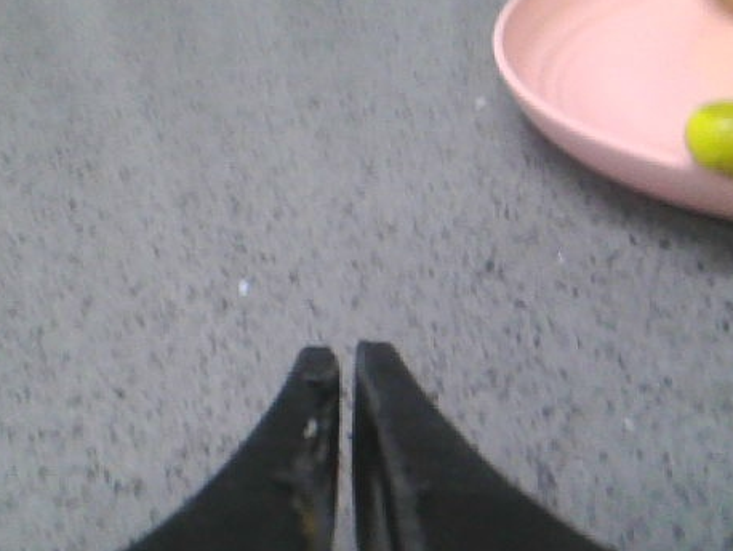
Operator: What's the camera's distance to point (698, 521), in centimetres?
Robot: Point (698, 521) has a depth from the camera of 15.3 centimeters.
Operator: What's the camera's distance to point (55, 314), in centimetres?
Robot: Point (55, 314) has a depth from the camera of 22.9 centimeters.
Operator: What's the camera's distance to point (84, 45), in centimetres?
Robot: Point (84, 45) has a depth from the camera of 41.4 centimeters.
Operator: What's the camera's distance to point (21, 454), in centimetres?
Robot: Point (21, 454) has a depth from the camera of 18.9 centimeters.
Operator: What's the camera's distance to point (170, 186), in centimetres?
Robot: Point (170, 186) has a depth from the camera of 28.0 centimeters.
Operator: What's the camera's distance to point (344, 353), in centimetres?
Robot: Point (344, 353) has a depth from the camera of 20.1 centimeters.
